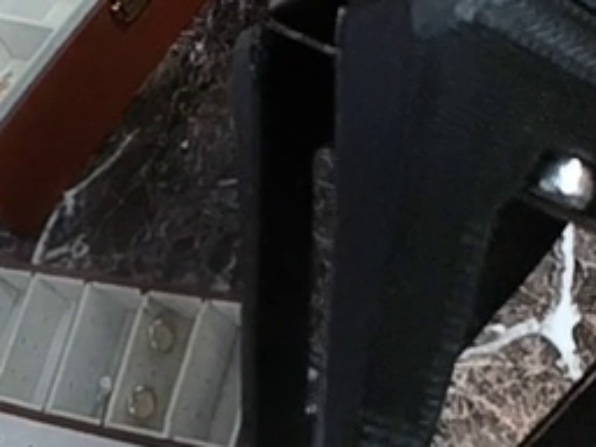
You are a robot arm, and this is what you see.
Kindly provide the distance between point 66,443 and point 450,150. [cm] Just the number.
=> 24
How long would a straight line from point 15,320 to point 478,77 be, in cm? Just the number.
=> 27
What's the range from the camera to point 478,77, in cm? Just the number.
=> 6
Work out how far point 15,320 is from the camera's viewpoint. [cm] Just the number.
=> 30
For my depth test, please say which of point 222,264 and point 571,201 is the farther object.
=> point 222,264
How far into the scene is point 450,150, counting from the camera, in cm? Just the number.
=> 7
